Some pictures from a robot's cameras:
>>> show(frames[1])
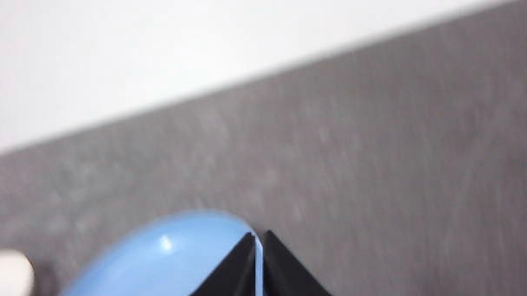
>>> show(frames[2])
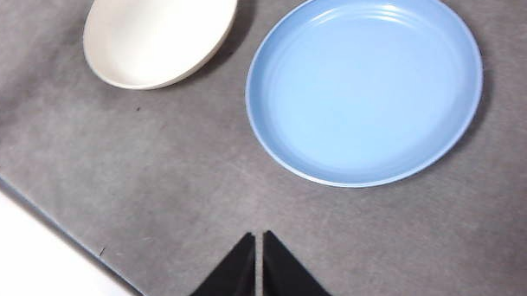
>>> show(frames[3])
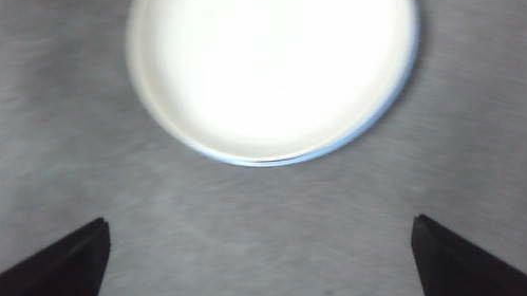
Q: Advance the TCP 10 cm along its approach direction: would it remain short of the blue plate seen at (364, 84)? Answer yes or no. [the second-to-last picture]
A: yes
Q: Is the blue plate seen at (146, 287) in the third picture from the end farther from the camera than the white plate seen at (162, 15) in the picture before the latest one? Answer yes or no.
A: no
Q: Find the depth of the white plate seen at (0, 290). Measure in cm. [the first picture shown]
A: roughly 41.2 cm
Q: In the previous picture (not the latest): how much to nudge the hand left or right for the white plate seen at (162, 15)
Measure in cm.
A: 11.4 cm left
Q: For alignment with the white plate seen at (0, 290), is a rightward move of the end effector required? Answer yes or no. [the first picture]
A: no
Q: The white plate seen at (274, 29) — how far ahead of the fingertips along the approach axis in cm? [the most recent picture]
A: roughly 27.4 cm
